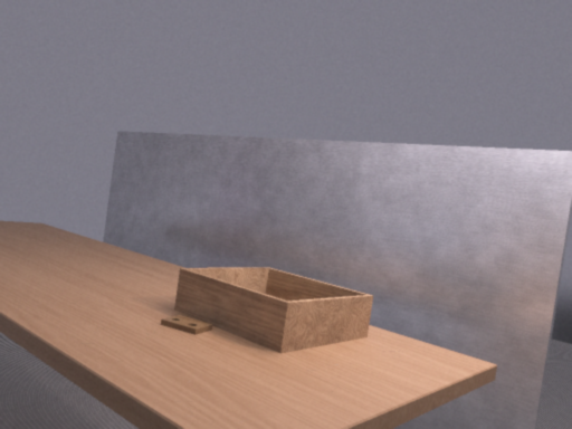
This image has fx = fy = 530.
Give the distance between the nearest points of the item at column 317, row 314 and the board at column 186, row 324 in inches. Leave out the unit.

0.8

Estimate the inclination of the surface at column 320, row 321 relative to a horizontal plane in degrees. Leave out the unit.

90

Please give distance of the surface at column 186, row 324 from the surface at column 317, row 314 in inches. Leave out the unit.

8.7

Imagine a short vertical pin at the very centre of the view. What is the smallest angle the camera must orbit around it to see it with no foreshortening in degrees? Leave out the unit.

2

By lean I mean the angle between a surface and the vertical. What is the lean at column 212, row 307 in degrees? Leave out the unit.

0

